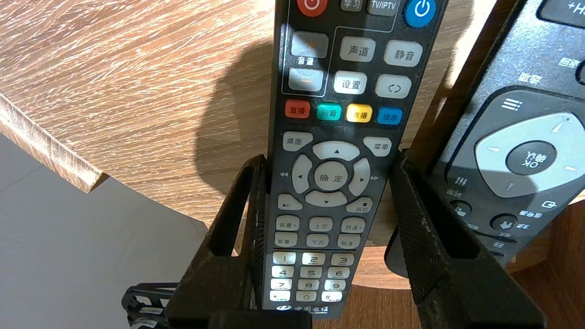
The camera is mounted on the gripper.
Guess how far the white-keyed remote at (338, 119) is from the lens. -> 95 millimeters
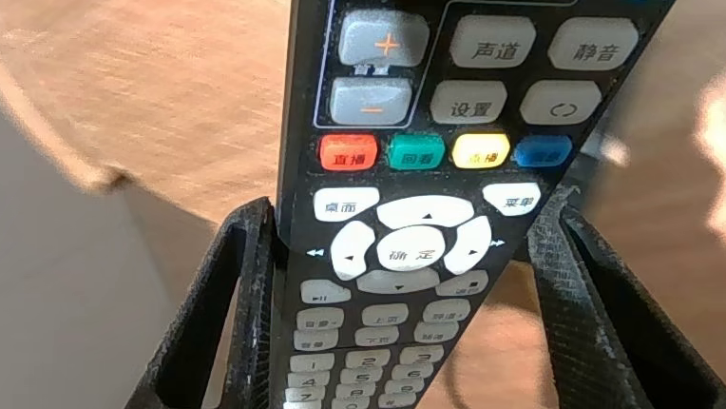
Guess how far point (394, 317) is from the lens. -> 125 millimeters
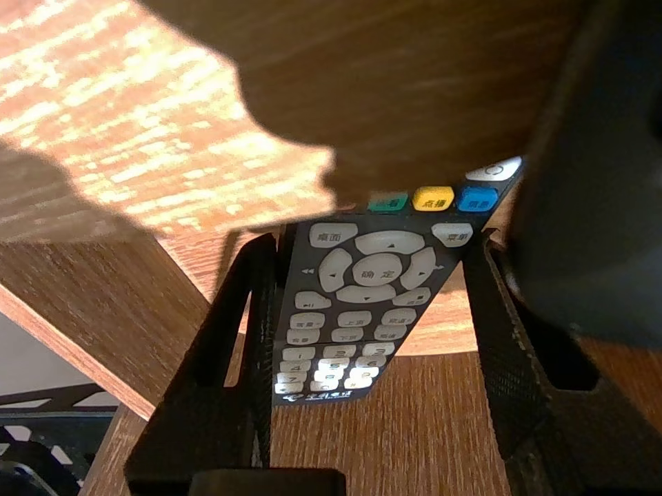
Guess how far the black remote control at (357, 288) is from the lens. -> 112 millimeters
